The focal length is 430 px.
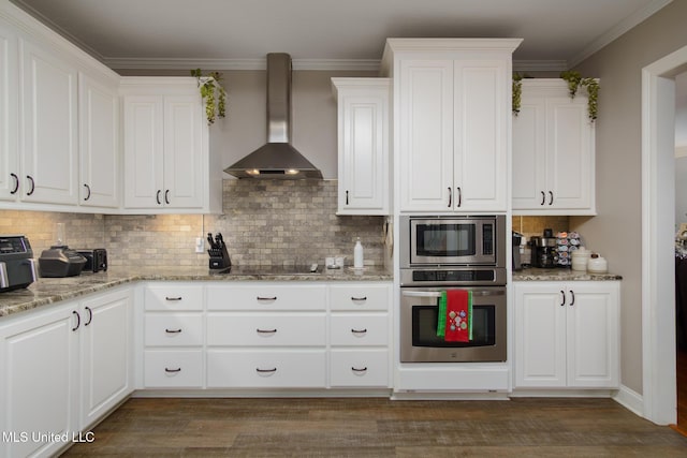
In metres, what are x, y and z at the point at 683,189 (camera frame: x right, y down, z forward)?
(6.60, -0.77, 8.33)

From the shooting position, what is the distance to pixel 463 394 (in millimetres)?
3074

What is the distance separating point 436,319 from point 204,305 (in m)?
1.64

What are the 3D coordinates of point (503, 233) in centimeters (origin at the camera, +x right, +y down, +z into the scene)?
(113, 3, 302)

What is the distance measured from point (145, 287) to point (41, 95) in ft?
4.46

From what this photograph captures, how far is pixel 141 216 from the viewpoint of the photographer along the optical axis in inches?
146

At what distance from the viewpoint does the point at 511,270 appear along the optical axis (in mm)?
3041

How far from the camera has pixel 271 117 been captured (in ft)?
11.6

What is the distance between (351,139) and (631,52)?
6.61ft

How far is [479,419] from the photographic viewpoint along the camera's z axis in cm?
277

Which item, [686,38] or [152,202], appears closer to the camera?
[686,38]

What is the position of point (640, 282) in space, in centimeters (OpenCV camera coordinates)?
(196, 35, 283)

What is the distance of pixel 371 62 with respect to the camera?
12.0 ft

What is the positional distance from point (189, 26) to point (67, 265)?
1.85 metres

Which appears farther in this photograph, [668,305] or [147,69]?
[147,69]

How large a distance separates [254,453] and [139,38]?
3040mm

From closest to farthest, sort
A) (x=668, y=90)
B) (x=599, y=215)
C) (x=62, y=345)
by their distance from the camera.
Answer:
1. (x=62, y=345)
2. (x=668, y=90)
3. (x=599, y=215)

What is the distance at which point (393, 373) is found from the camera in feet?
9.97

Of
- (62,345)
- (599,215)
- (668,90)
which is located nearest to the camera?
(62,345)

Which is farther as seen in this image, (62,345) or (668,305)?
(668,305)

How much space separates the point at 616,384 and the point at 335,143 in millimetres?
2820

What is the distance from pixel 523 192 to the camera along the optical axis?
10.9 feet

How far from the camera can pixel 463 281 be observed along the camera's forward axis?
3.01 meters
